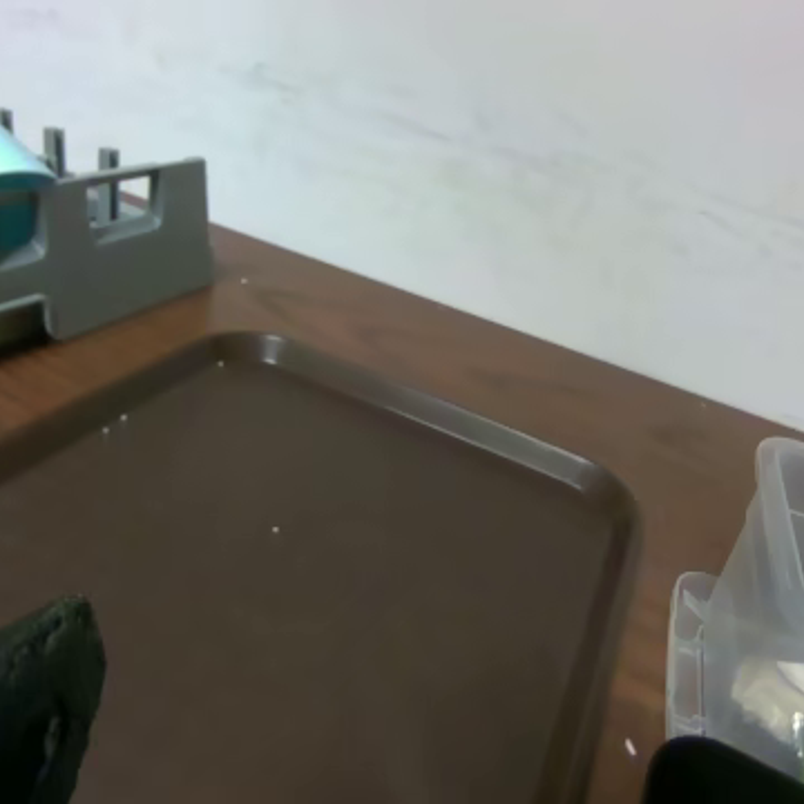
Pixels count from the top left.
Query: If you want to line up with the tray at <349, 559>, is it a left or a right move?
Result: Left
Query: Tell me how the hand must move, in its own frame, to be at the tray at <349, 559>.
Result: Left by 49 mm, down by 143 mm and forward by 211 mm
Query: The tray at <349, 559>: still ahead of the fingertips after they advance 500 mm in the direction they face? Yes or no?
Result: No
